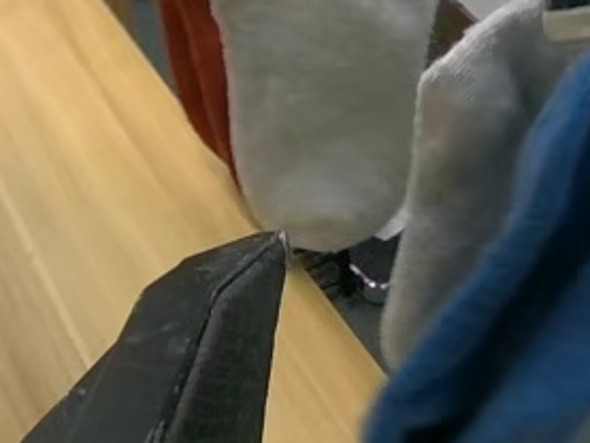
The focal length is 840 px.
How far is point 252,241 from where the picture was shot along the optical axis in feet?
0.325

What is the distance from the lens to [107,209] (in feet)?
1.391

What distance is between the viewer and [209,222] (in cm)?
41.5

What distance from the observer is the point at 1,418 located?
0.354 m

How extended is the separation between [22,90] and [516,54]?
330 mm

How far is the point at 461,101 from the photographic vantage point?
24.1cm

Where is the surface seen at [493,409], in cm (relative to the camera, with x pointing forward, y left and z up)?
(22.1, -5.3, -5.1)

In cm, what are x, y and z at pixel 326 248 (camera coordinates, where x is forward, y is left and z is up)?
(39.7, -1.6, -1.2)

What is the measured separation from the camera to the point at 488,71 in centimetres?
23.9

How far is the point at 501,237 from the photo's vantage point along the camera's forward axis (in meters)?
0.207

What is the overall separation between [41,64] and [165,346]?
458 millimetres

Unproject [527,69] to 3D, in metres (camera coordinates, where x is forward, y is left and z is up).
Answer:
(0.241, -0.069, 0.046)

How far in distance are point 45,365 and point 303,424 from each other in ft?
0.360

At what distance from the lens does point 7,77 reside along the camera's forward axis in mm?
496

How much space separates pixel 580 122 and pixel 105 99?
33.6 cm

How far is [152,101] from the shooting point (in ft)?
1.567

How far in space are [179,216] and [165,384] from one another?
0.348 meters
